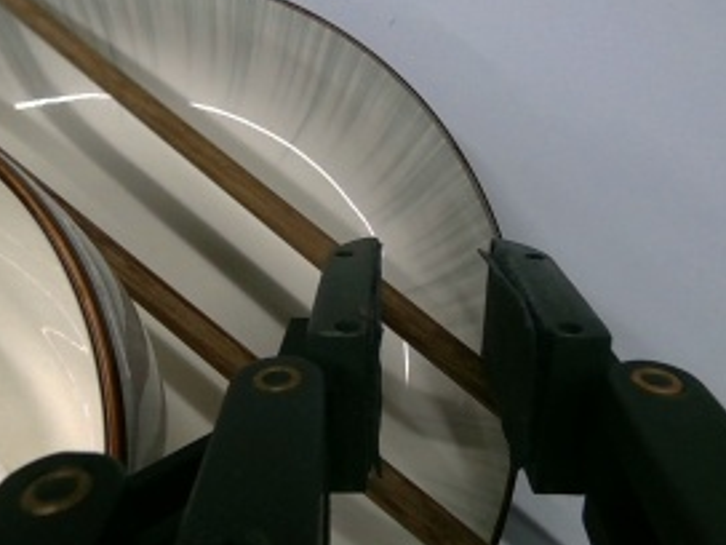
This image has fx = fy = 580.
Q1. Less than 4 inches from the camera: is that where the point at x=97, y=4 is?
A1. No

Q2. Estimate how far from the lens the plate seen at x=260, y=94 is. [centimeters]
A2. Approx. 14.3 centimeters

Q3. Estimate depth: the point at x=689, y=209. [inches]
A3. Approx. 6.2 inches

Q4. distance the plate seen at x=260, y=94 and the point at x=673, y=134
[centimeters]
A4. Approx. 11.5 centimeters

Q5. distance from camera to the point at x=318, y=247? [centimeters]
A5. Approx. 13.9 centimeters

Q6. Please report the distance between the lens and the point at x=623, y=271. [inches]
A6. Approx. 6.0 inches

